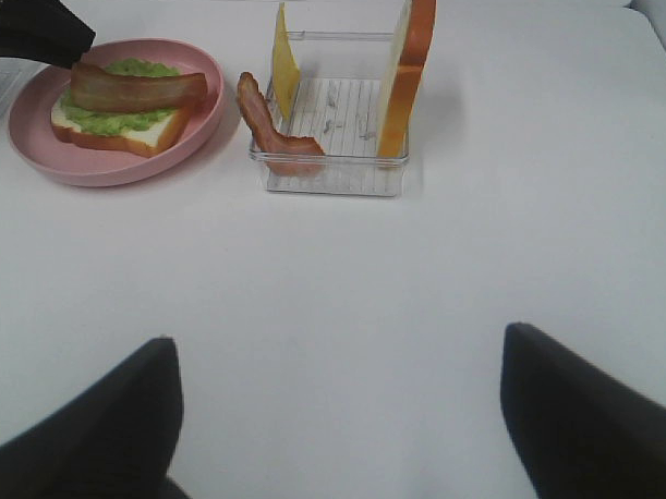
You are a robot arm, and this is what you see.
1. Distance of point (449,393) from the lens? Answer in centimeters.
36.6cm
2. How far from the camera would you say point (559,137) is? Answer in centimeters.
51.4cm
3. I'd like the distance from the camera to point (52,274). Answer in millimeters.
438mm
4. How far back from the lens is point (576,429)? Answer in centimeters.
9.1cm
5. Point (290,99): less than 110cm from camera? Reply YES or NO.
YES
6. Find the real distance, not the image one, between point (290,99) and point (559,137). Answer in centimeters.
26.3cm
